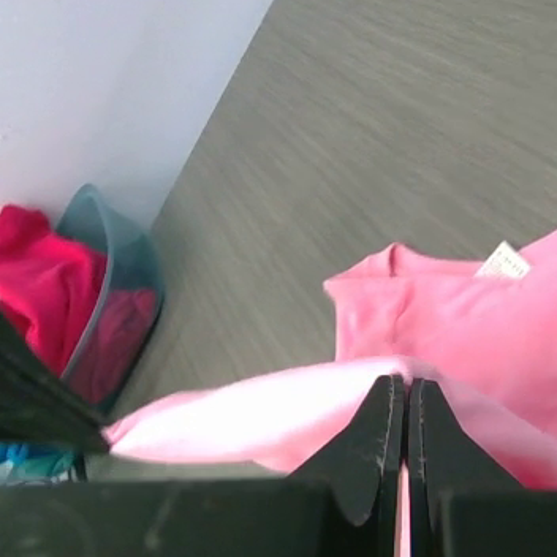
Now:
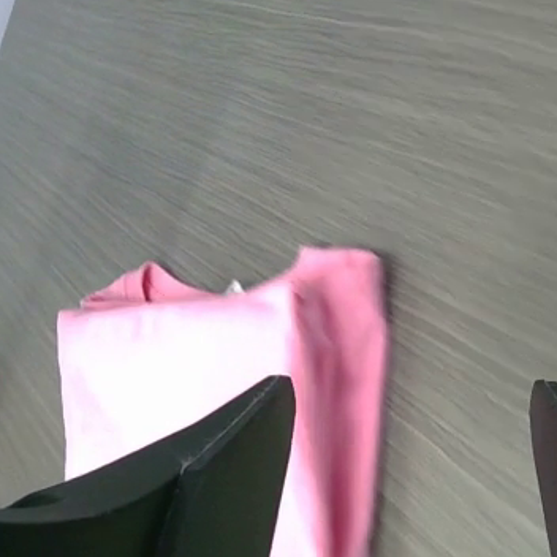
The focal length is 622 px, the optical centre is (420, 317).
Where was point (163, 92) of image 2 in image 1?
[467, 76]
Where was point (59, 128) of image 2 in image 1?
[332, 92]
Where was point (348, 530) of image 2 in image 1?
out of view
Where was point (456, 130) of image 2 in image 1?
out of view
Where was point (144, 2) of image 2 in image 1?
out of view
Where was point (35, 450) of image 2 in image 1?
hidden
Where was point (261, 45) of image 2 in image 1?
out of view
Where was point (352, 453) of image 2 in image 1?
out of view
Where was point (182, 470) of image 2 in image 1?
on the gripper
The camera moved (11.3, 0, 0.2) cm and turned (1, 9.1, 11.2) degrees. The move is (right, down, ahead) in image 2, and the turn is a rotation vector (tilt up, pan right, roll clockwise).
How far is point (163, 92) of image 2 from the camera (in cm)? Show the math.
Match in image 1: (467, 76)
Lens distortion: small
Corrected for the turn = (467, 76) rotated by (-1, -9.1, -11.2) degrees = (322, 92)
Disparity in x = 322 - 163 = 159 px
Pixels from centre = 322 - 420 = -98 px
Depth = (focal length · move right - pixels from centre · move ahead) / disparity = (622 · 11.3 - (-98) · 0.2) / 159 = (7028.6 - (-19.6)) / 159 = 7048.2 / 159 = 44.3 cm
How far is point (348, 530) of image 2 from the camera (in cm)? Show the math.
Match in image 1: out of view, so can't triangulate
Depth by eye ≈ 26.3 cm
